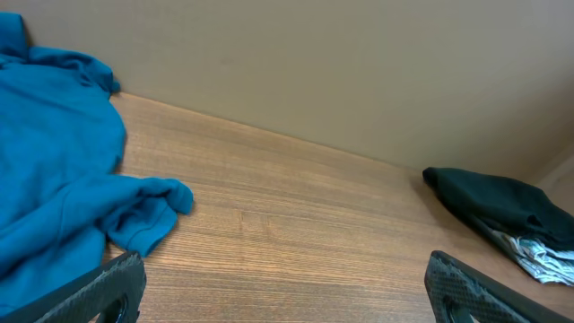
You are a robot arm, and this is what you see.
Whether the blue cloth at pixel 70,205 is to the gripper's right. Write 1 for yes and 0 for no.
0
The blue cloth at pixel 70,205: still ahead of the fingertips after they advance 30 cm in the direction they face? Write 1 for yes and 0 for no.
0
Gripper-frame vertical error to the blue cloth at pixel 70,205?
down: 6.9 cm
